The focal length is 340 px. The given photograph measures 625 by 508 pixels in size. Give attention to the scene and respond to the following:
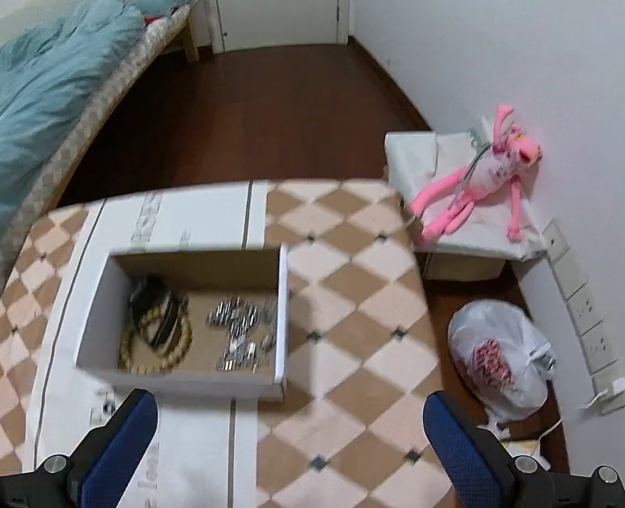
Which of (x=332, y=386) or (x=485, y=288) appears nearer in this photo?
(x=332, y=386)

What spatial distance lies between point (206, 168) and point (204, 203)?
0.825 metres

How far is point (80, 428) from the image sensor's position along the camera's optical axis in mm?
240

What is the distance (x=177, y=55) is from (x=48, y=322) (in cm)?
223.6

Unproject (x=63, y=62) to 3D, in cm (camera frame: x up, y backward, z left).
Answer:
(56.1, -61.9, 65.5)

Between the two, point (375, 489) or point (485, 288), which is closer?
point (375, 489)

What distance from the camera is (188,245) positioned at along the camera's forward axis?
37.8 centimetres

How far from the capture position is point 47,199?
20.29 inches

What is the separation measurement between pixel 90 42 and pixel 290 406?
1.128 meters

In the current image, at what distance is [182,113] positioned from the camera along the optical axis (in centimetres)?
143.0

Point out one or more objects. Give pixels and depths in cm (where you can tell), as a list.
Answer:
- checkered table [345,321]: 32.3 cm
- wooden bead bracelet [161,353]
- open cardboard box [95,321]: 25.3 cm
- black band [153,304]
- pink plush toy [481,173]: 73.0 cm
- white plastic bag [498,358]: 56.0 cm

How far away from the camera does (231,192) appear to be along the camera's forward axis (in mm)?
433

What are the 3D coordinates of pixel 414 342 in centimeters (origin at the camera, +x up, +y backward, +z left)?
(-8.4, -31.0, -10.1)

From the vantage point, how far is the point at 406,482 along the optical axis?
0.751 ft

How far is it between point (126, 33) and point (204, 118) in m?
0.581

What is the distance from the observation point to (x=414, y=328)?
0.319 meters

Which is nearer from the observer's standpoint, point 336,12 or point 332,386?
point 332,386

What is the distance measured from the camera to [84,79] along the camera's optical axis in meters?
0.622
